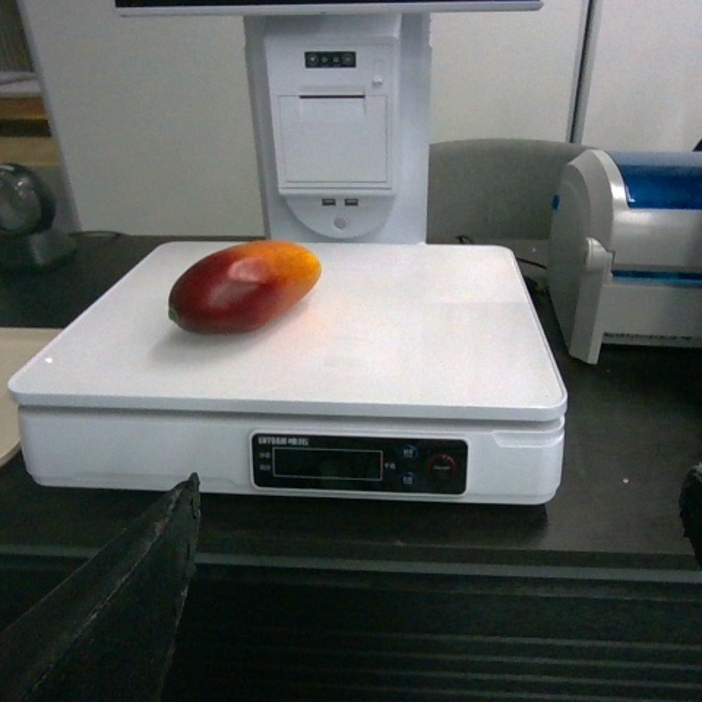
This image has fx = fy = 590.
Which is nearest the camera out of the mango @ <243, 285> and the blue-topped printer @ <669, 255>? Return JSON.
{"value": "mango"}
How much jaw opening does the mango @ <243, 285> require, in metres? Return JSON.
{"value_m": 0.059}
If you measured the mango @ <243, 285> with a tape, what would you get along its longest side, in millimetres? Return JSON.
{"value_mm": 114}
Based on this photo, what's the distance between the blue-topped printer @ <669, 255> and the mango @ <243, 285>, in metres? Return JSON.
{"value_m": 0.357}
